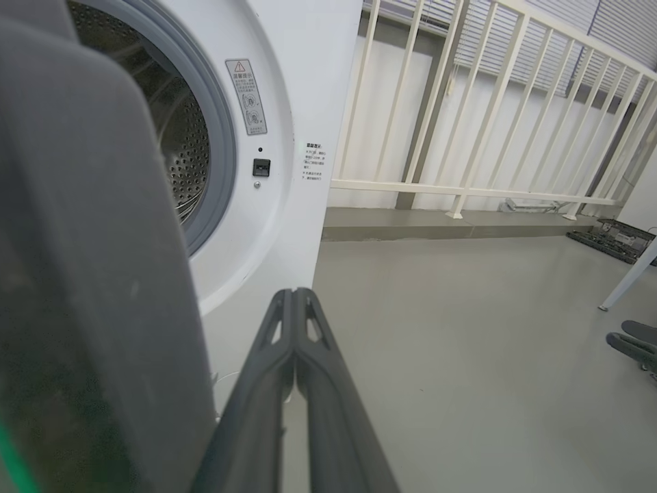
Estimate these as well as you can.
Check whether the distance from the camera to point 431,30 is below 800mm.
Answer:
no
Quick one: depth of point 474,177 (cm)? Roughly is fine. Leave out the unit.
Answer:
165
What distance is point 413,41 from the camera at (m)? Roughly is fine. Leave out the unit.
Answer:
1.17
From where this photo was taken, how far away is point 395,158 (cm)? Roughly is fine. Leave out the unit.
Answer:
153
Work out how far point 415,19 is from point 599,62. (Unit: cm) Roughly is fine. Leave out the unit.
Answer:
106
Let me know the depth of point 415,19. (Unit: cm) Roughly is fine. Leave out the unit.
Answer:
112
